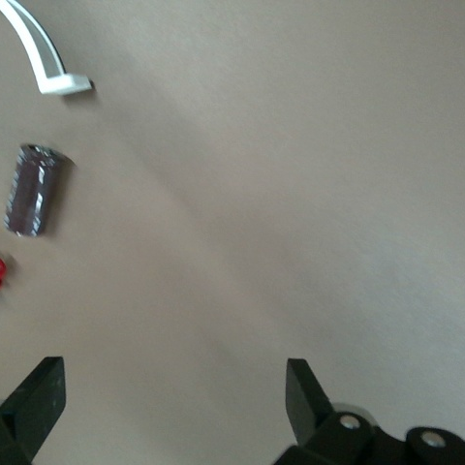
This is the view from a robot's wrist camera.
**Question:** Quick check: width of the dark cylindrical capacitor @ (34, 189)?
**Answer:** Somewhere near 0.028 meters.

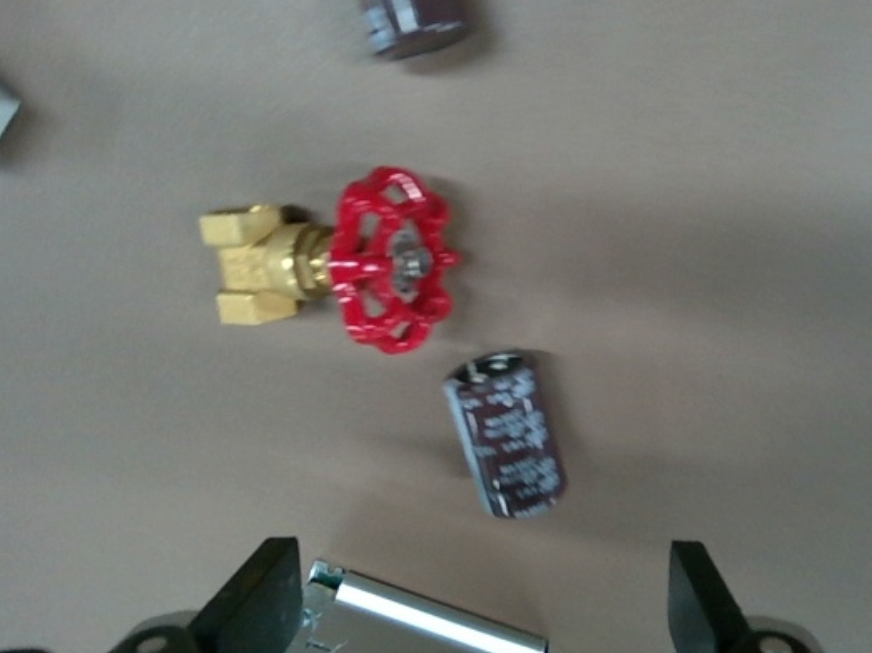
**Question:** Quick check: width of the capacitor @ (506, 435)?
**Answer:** Somewhere near 0.028 meters.

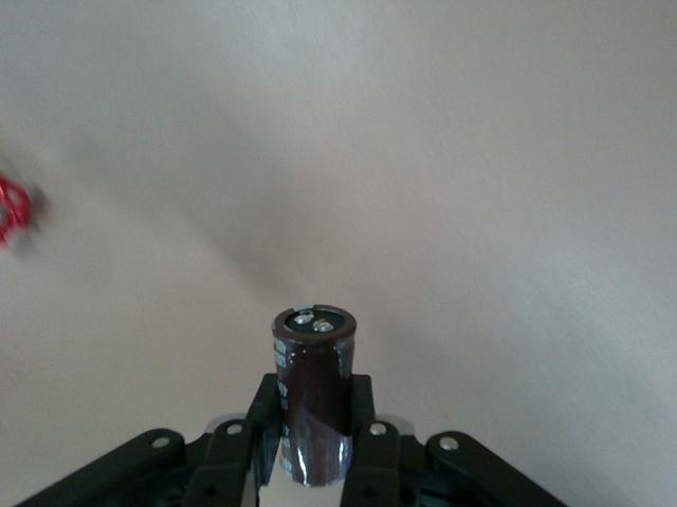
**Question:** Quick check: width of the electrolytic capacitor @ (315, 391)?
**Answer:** Somewhere near 0.025 meters.

